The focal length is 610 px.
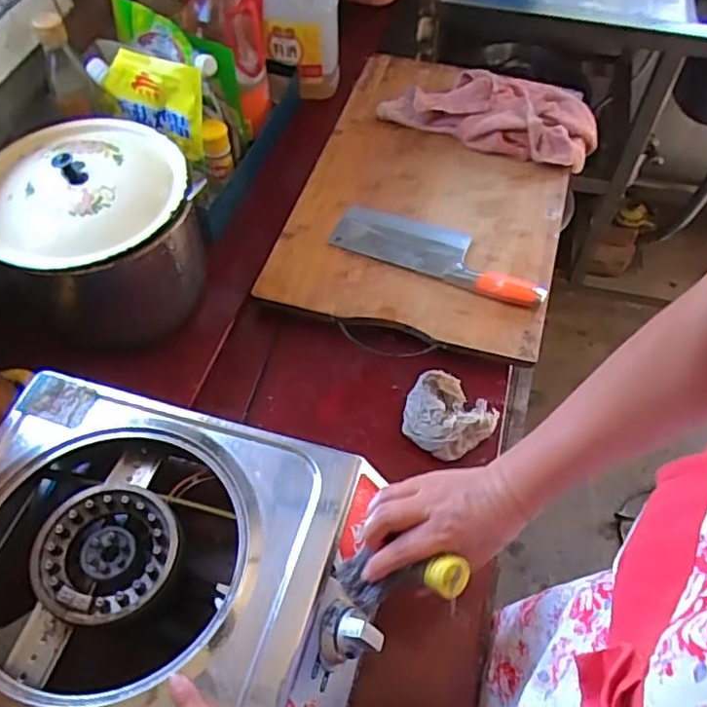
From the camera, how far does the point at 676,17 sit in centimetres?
107.3

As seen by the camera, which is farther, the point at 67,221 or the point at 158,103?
the point at 158,103

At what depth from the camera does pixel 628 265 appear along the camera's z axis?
1558mm

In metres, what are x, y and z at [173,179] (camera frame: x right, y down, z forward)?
(-0.195, -0.189, 0.693)

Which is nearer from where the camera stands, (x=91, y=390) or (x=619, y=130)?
(x=91, y=390)

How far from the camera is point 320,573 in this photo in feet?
1.665

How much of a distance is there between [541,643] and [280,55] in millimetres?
870

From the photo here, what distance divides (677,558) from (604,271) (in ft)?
4.605

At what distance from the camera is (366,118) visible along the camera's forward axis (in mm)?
942

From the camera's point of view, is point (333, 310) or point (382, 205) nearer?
point (333, 310)

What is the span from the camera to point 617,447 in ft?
1.420

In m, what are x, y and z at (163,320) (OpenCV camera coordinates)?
(-0.220, -0.037, 0.727)

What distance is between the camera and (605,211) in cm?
138.6

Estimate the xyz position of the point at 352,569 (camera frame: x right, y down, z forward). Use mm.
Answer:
(-1, 177, 495)

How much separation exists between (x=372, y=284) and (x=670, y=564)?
579 mm

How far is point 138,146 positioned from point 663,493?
65.2 cm

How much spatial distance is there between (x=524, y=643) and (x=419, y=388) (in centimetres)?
29.6

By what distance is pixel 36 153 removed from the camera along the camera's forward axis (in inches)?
27.06

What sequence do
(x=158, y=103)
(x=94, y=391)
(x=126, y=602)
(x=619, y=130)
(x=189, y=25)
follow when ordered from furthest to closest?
(x=619, y=130) → (x=189, y=25) → (x=158, y=103) → (x=94, y=391) → (x=126, y=602)

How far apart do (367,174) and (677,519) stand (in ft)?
2.363

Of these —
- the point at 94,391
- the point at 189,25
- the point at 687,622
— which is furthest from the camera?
the point at 189,25

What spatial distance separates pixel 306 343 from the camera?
0.760m

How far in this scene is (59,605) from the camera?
0.484 metres
